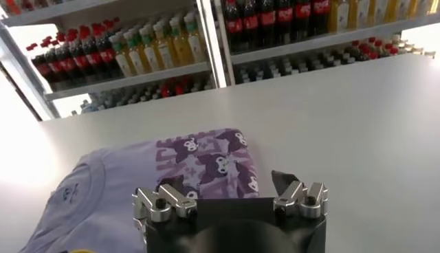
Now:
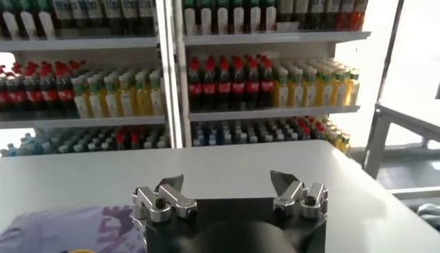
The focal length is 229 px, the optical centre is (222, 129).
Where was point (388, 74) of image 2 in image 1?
out of view
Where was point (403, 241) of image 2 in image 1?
out of view
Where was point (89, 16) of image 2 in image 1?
out of view
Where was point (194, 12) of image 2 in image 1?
out of view
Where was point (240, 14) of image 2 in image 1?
out of view
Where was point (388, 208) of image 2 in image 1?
out of view
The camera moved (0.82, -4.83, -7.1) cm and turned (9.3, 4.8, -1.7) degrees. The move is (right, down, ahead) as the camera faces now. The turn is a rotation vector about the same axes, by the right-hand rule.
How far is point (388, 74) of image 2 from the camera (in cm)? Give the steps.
Match in image 1: out of view, so can't triangulate
Estimated depth ≈ 109.6 cm
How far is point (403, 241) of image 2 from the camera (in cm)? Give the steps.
Match in image 1: out of view, so can't triangulate
Estimated depth ≈ 30.5 cm
